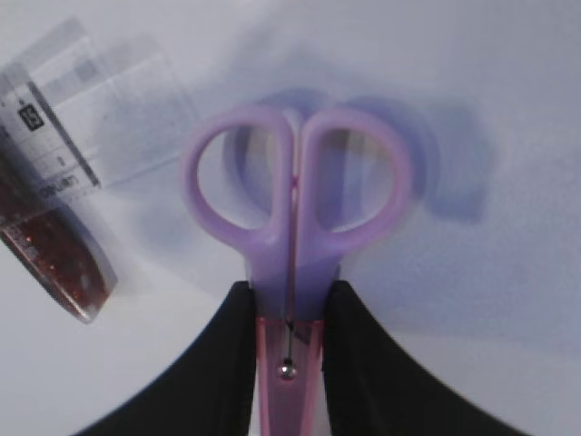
The spot at pixel (241, 235) sits 4.1 in from the camera.
Seen from the camera, the spot at pixel (278, 262) lies at a depth of 4.2 in.
The z-distance from the camera to the spot at pixel (562, 64) is 3.5 in.
From where the picture was taken, the spot at pixel (567, 400) is about 4.9 in away.
In the real scene, the spot at pixel (477, 251) and the spot at pixel (278, 262) are separated by 1.9 in, point to point.
